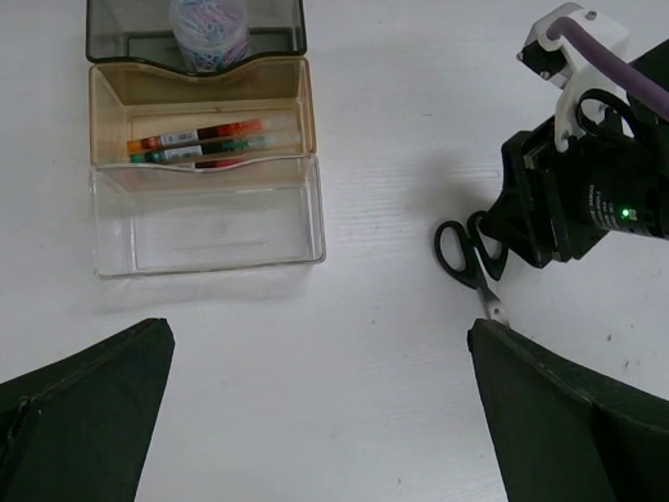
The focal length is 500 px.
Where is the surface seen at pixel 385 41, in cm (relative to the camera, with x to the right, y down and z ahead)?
(4.7, -19.3, 47.0)

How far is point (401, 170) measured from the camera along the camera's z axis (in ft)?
1.464

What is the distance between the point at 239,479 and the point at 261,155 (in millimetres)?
264

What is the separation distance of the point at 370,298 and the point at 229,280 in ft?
0.388

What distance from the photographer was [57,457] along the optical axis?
0.295ft

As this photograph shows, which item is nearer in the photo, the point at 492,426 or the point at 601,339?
the point at 492,426

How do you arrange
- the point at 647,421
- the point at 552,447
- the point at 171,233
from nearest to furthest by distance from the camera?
the point at 647,421, the point at 552,447, the point at 171,233

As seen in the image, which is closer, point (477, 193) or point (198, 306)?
point (198, 306)

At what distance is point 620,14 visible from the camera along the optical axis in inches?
19.54

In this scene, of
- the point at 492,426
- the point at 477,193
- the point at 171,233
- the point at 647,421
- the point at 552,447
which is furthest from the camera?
the point at 477,193

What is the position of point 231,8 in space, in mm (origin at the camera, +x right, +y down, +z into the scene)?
(-81, -191, 404)

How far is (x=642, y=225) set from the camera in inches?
11.44

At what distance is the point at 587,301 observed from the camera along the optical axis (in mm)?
436

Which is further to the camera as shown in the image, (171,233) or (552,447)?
(171,233)

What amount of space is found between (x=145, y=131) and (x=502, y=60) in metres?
0.330

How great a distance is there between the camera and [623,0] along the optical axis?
50.0 centimetres

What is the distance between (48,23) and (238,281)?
0.284 m

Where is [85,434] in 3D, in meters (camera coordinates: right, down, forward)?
(-0.051, 0.037, 0.100)

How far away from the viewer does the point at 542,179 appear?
0.325 meters

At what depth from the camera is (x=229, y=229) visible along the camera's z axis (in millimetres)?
423

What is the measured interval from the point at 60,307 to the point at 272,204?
0.189 m

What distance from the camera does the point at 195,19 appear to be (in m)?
0.402

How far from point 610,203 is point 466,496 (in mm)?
254
